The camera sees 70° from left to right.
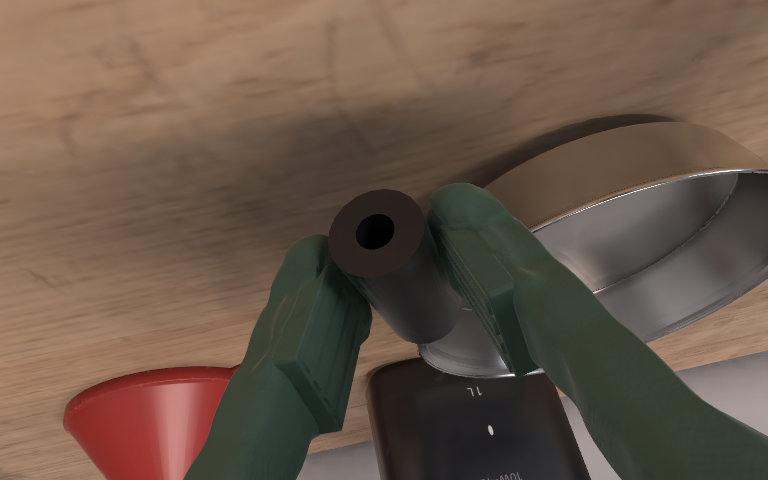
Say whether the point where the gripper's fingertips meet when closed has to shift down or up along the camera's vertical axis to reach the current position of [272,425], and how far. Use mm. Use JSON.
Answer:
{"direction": "down", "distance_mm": 27}

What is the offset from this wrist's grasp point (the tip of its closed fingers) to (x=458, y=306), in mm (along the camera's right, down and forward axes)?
(17, 13, 12)

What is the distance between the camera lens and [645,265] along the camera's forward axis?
0.263 m

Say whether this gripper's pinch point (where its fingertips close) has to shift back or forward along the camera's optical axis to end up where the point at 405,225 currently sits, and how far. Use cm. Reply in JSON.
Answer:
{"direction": "back", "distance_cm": 1.9}

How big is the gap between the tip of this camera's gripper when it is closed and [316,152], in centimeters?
5.3

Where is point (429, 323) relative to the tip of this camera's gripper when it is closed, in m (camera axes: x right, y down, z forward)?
(0.008, 0.016, 0.003)

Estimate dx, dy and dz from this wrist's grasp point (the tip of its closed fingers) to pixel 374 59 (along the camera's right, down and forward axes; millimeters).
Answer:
(-6, -53, 10)

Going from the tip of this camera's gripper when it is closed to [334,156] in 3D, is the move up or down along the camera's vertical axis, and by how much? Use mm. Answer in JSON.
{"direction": "up", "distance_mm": 32}

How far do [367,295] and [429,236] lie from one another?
0.065 feet

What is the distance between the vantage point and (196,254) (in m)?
0.202

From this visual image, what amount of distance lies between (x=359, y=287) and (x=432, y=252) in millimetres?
18

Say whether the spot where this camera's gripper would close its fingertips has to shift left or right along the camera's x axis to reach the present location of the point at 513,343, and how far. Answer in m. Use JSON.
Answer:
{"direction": "right", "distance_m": 0.021}

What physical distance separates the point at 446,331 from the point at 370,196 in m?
0.047

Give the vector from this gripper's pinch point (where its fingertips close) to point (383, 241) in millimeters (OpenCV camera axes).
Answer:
(-3, -5, -5)

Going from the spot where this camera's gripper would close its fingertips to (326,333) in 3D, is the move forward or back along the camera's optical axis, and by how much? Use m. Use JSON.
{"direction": "back", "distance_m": 0.021}

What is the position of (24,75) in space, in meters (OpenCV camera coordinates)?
(-0.085, -0.039, 0.129)

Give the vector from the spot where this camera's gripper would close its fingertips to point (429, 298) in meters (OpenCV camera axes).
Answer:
(0.007, 0.009, -0.007)

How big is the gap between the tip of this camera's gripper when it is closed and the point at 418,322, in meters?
0.016

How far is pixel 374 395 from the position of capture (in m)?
0.327

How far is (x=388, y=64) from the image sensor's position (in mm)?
148
